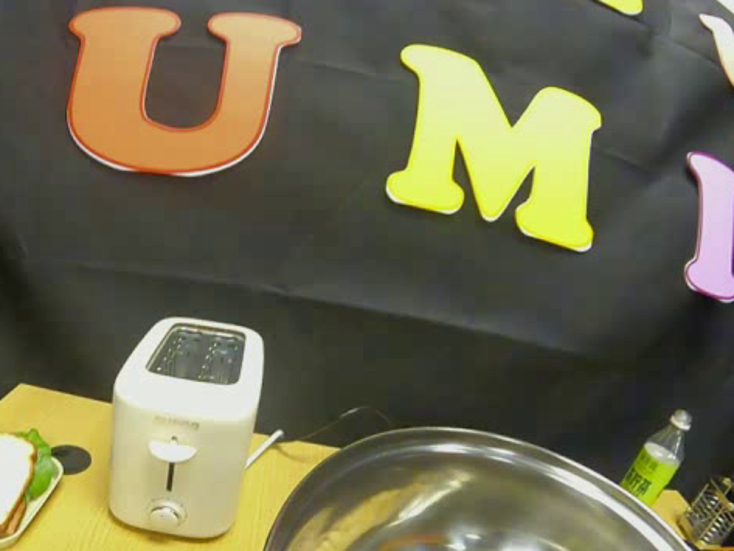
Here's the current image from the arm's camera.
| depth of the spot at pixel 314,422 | 68 centimetres |
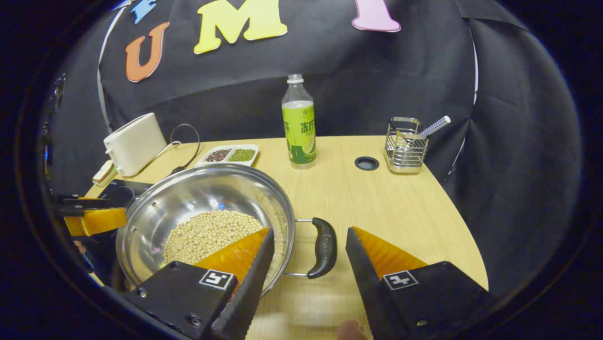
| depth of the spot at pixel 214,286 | 6 centimetres |
